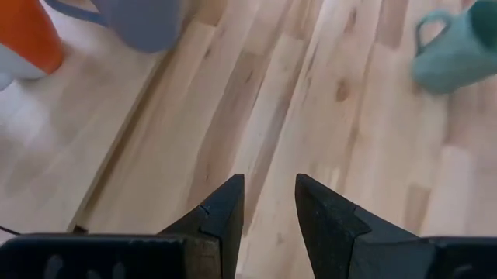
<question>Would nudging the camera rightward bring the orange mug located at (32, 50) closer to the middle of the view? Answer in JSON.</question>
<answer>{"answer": "no"}</answer>
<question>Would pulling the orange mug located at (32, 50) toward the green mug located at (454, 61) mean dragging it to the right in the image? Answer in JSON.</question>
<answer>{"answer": "yes"}</answer>
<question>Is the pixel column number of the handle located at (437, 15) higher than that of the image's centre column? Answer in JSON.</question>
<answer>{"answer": "yes"}</answer>
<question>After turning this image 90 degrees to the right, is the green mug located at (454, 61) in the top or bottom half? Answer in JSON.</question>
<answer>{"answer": "bottom"}</answer>
